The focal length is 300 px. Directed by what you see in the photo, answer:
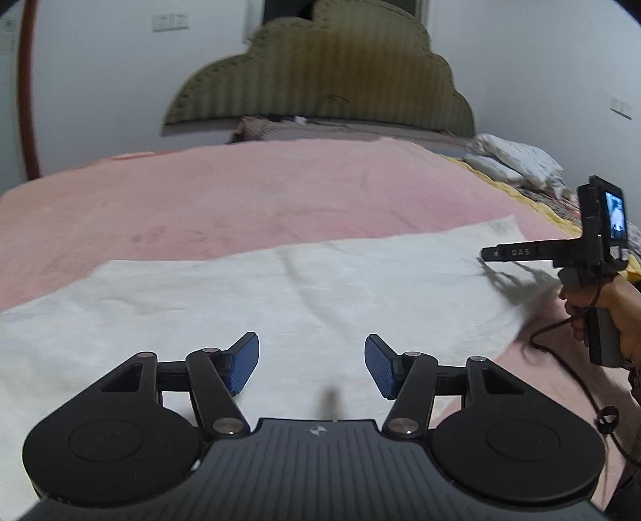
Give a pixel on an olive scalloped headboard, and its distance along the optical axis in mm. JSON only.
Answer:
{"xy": [321, 76], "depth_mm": 1327}

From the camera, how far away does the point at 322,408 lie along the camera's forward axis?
0.167 m

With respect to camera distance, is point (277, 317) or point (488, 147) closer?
point (277, 317)

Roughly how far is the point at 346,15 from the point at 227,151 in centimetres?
127.1

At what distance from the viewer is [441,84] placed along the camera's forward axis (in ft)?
5.271

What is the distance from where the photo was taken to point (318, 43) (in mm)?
1213

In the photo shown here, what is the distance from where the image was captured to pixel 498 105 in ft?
5.721

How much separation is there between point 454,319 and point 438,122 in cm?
197.5

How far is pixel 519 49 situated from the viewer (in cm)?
136.2

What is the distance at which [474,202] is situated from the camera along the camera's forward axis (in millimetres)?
530

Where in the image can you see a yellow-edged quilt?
[533, 200]

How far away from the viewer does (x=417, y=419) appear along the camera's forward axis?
62 mm

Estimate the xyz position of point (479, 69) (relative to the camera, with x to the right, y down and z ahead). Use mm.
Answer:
(1241, -1538, 1661)

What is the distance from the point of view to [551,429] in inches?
1.79

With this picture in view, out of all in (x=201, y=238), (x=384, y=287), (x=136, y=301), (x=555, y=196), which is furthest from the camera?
(x=555, y=196)

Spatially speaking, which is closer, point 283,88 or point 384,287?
point 384,287

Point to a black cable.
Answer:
(575, 376)

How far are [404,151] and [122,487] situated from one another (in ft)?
2.891

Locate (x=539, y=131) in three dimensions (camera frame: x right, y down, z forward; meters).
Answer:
(1.559, -0.975, 1.511)

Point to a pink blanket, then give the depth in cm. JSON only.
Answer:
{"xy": [240, 192], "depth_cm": 43.6}

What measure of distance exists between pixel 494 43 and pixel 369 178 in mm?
2251
